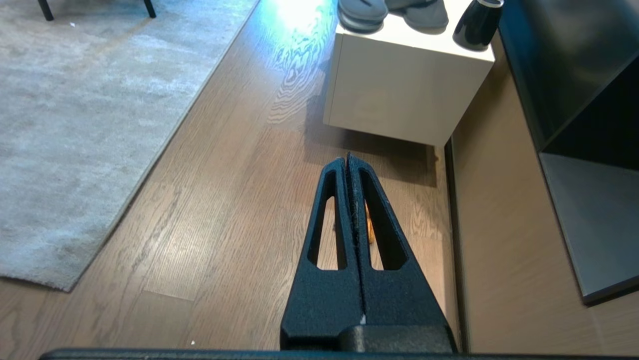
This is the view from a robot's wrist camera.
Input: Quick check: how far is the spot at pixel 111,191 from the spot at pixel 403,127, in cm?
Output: 86.3 centimeters
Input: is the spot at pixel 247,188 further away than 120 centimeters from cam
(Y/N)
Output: N
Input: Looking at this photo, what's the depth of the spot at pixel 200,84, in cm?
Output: 121.0 centimeters
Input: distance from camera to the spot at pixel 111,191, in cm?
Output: 89.7 centimeters
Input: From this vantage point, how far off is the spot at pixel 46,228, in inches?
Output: 32.0 inches
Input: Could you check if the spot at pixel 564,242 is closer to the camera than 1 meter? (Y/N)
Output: Y
